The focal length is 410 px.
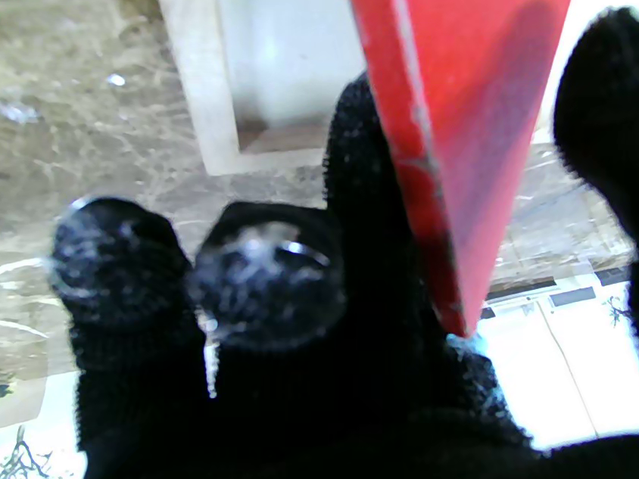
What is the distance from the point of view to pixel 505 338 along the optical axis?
0.377 meters

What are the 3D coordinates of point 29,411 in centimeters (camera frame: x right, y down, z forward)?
(-20.8, 12.3, 30.6)

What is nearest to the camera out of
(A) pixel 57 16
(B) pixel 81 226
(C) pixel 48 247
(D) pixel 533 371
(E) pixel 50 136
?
(B) pixel 81 226

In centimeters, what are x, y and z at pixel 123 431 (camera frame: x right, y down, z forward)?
(-3.8, 3.7, 8.1)

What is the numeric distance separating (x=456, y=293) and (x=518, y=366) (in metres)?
0.336

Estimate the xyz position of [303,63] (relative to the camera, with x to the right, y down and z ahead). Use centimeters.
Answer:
(-0.4, -4.9, 11.4)

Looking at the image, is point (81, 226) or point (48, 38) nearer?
point (81, 226)

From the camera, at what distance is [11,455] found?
0.961ft

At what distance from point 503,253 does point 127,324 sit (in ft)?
0.916

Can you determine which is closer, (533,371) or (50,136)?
(50,136)

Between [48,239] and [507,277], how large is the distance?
33.3cm

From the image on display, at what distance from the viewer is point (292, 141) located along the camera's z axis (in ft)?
0.438

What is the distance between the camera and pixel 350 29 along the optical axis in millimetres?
108

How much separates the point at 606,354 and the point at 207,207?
0.400m

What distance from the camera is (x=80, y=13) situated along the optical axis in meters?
0.093

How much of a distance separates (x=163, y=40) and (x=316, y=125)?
5.2 centimetres

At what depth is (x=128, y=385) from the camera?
0.277ft

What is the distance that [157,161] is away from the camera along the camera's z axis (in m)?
0.143

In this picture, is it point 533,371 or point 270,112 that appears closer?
point 270,112

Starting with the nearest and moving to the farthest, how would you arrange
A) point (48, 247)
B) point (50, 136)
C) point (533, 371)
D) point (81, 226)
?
point (81, 226) < point (50, 136) < point (48, 247) < point (533, 371)

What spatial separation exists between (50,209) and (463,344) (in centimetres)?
15.0

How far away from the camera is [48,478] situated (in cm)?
29.0

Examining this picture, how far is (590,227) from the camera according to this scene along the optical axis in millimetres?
287
